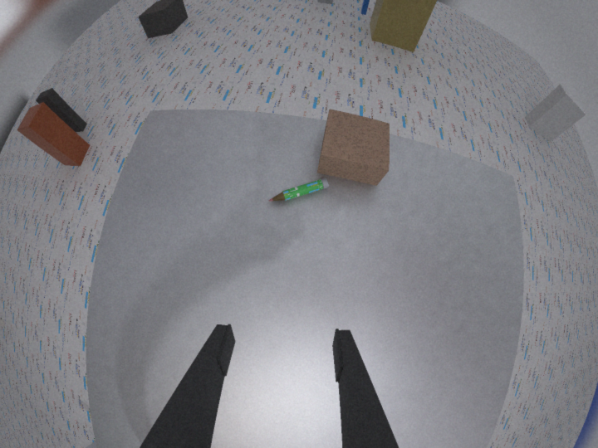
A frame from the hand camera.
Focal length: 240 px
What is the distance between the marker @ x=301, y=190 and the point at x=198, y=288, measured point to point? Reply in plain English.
From the marker @ x=301, y=190 to the point at x=198, y=288 it is 240 mm.
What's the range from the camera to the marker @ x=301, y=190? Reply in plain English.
In this image, the depth of the marker @ x=301, y=190 is roughly 392 mm.
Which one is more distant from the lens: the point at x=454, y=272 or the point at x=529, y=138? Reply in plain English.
Out of the point at x=454, y=272 and the point at x=529, y=138, the one further from the camera is the point at x=529, y=138.
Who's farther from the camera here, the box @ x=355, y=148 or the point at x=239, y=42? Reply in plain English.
Between the box @ x=355, y=148 and the point at x=239, y=42, the one lying at greater depth is the point at x=239, y=42.
